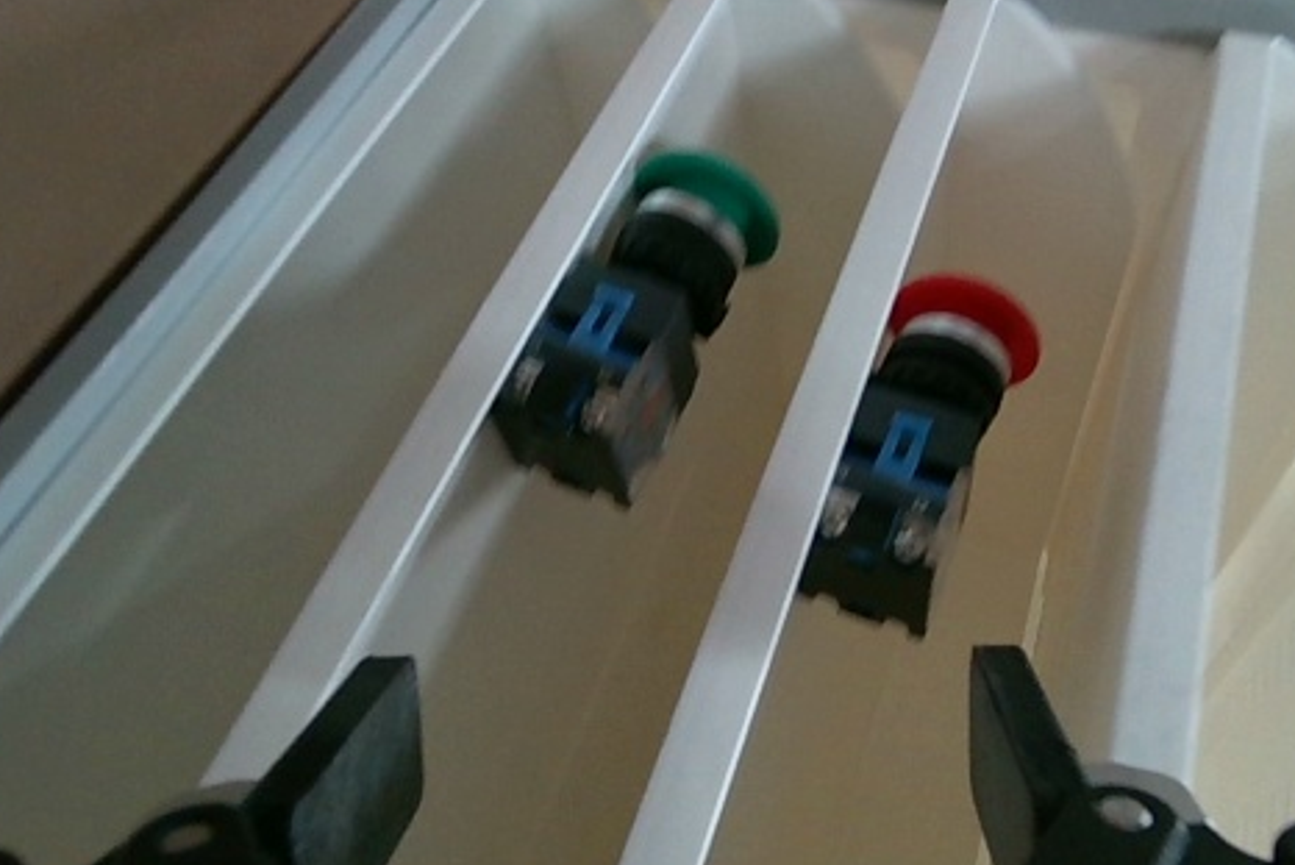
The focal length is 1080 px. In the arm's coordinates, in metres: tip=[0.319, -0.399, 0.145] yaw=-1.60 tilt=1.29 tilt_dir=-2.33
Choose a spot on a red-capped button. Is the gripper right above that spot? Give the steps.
Red-capped button: pixel (940, 438)
Spot straight below the gripper: (31, 436)
Error right in the image ≈ 0.081 m
Error up in the image ≈ -0.029 m
Image right, in the arm's axes = (cos(yaw), sin(yaw)) = (cos(-1.60), sin(-1.60)) = (-0.029, -1.000)
Image up, in the arm's axes = (-sin(yaw), cos(yaw)) = (1.000, -0.029)
Move = error right × image right + error up × image up = 0.081 × (-0.029, -1.000) + (-0.029) × (1.000, -0.029) = (-0.031, -0.080) m
New position = tip + move = (0.319, -0.399) + (-0.031, -0.080) = (0.288, -0.479) m
Length of the move = √((-0.031)² + (-0.080)²) = 0.086 m
Lined up (within 0.02 m)? 0.086 ≥ 0.02, so no
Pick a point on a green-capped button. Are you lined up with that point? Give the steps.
Green-capped button: pixel (651, 324)
Spot straight below the gripper: (31, 436)
Error right in the image ≈ 0.071 m
Error up in the image ≈ -0.006 m (as if seen from straight overhead; perspective puts the point's pixel above the landing spot)
Image right, in the arm's axes = (cos(yaw), sin(yaw)) = (cos(-1.60), sin(-1.60)) = (-0.029, -1.000)
Image up, in the arm's axes = (-sin(yaw), cos(yaw)) = (1.000, -0.029)
Move = error right × image right + error up × image up = 0.071 × (-0.029, -1.000) + (-0.006) × (1.000, -0.029) = (-0.008, -0.071) m
New position = tip + move = (0.319, -0.399) + (-0.008, -0.071) = (0.311, -0.470) m
Length of the move = √((-0.008)² + (-0.071)²) = 0.071 m
Lined up (within 0.02 m)? 0.071 ≥ 0.02, so no
